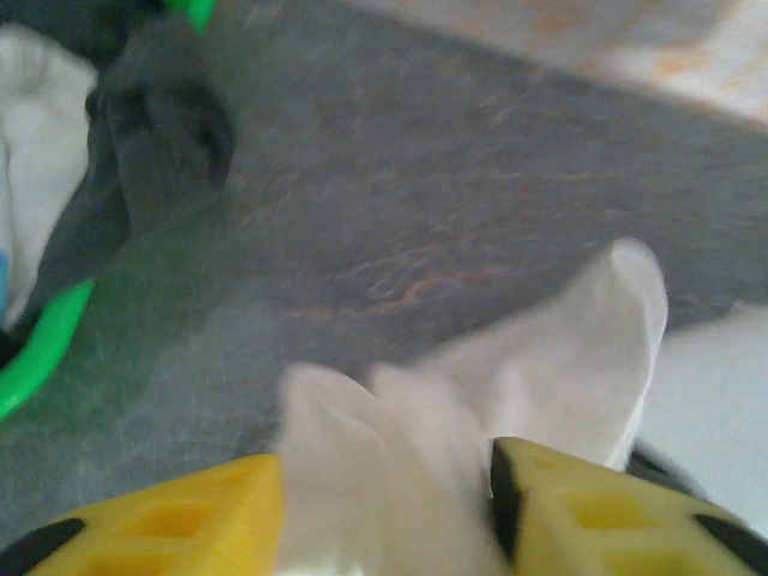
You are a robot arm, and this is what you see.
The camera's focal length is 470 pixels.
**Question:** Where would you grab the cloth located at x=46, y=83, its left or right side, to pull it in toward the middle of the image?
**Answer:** Right.

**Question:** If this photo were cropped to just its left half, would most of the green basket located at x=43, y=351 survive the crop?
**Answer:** Yes.

